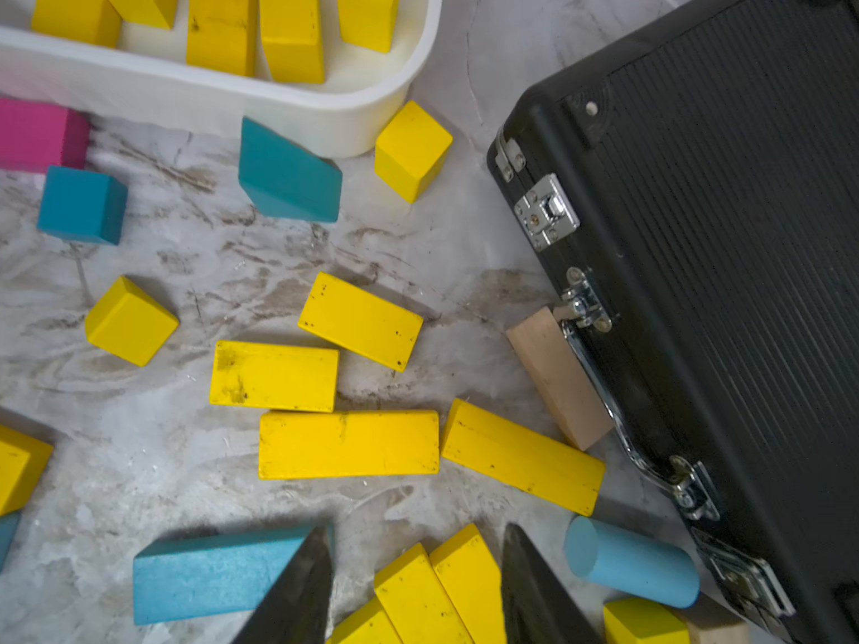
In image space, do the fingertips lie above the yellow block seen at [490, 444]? No.
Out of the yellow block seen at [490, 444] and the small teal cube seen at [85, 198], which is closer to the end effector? The yellow block.
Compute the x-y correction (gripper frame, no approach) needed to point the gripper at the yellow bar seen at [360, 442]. 0.030 m to the left, then 0.045 m down.
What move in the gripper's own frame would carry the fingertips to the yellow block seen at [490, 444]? 0.038 m to the right, then 0.052 m down, then 0.093 m forward.
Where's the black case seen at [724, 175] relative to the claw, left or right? Right.
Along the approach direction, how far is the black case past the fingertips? 0.130 m.
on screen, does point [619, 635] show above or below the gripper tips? Below.
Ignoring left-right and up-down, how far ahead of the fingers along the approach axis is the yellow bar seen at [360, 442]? 0.086 m.
